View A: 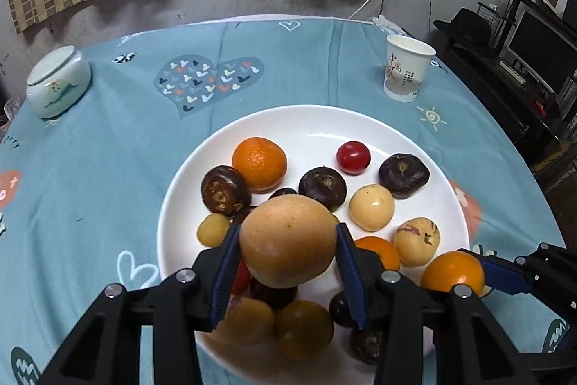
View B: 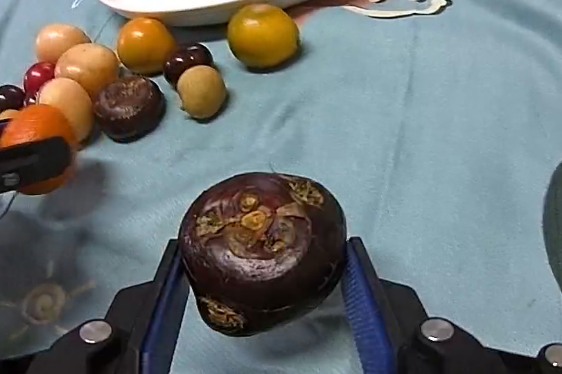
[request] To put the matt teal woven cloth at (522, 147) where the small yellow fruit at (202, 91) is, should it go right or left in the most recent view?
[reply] left
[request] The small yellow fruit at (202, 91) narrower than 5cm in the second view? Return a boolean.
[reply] true
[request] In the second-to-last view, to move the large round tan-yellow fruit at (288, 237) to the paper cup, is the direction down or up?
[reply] up
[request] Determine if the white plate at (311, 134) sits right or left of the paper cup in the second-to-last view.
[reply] left
